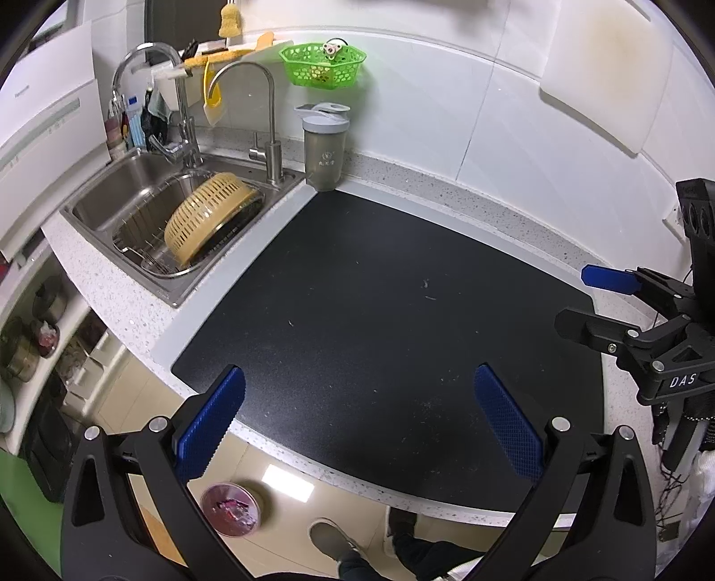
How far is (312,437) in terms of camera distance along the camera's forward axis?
0.866 feet

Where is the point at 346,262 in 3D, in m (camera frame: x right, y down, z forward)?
(-0.017, -0.042, 0.423)

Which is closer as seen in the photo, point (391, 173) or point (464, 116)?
point (464, 116)

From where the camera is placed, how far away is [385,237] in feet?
1.53

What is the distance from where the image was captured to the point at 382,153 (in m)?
0.53

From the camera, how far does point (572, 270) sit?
495 millimetres

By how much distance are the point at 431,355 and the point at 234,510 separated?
1.00 meters

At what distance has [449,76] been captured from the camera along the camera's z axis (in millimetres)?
356

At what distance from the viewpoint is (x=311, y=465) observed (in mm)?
245

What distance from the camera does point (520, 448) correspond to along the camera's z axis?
6.4cm

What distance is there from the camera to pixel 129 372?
0.97 metres

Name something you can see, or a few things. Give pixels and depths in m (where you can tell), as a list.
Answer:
- black mat (380, 313): 0.373 m
- small round bin (230, 510)
- shoe (333, 541)

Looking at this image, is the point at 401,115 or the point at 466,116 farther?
the point at 401,115

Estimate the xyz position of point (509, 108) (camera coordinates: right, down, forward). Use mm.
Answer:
(270, -321, 352)

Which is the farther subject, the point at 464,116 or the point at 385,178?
the point at 385,178

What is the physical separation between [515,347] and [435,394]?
6.24 inches

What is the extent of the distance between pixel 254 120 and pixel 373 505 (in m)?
1.32

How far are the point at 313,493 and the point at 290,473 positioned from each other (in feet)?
0.40
